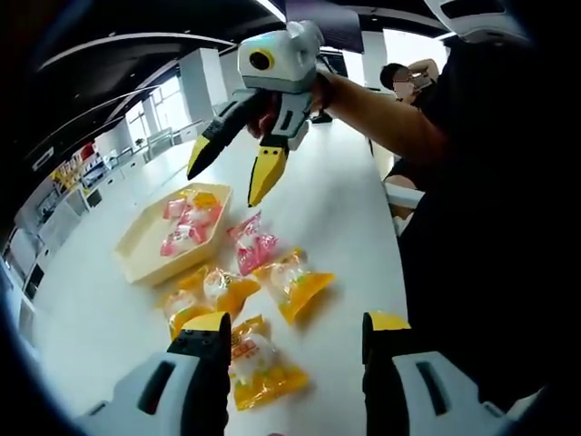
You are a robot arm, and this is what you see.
1. the depth at the point at (231, 197), in centimetres? A rough figure will do.
26cm.
2. How far away does the point at (176, 141) sit from the point where this was shot, in centimetres? A rough figure will do.
226cm.
3. the point at (281, 195) or the point at (162, 193) nearer to camera
The point at (281, 195).
4. ok so the point at (171, 288) and the point at (254, 132), which one is further away from the camera in this shot
The point at (254, 132).
5. Tell me the distance from the camera to the point at (423, 149). Report lengths in centimetres. A rough figure will do.
23cm.
6. What's the spatial distance between the point at (254, 132) and the point at (281, 195), in centimetres? A rough figure will do.
11cm.
